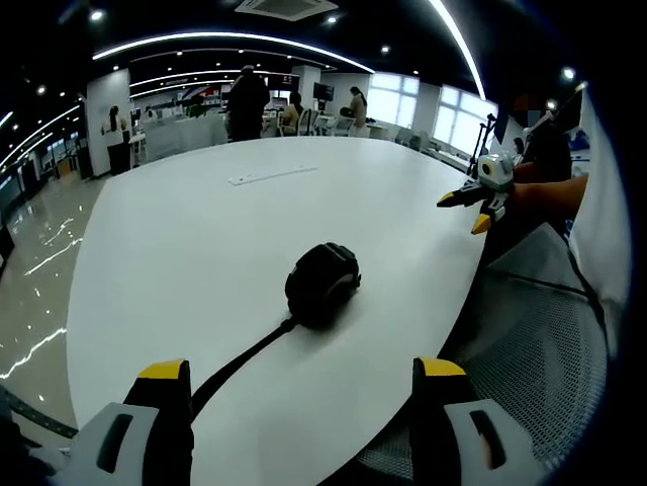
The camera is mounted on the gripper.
lens-to-pixel 171,269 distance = 11 inches
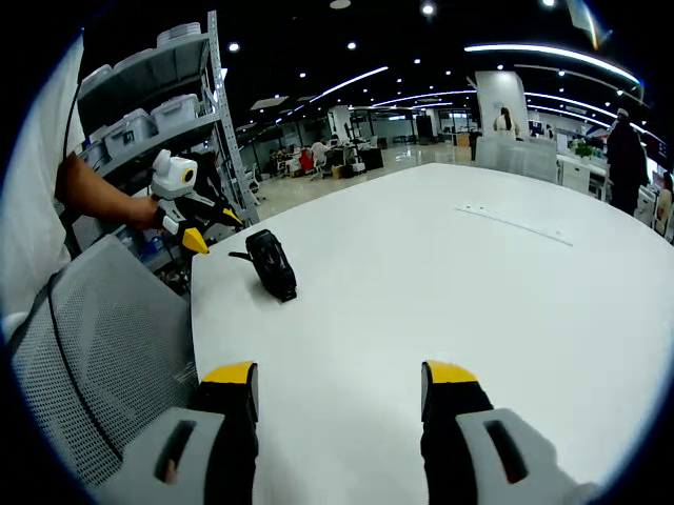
lens-to-pixel 452,167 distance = 35 inches
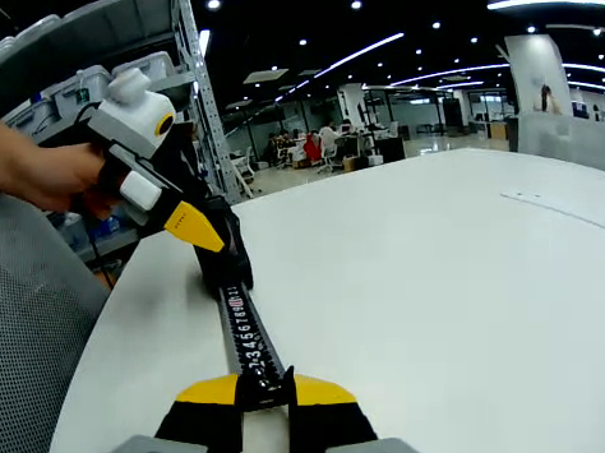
lens-to-pixel 156,426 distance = 4 inches
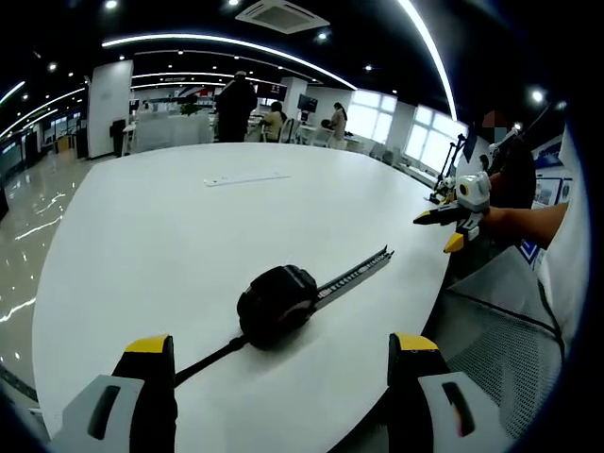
lens-to-pixel 201,314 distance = 8 inches
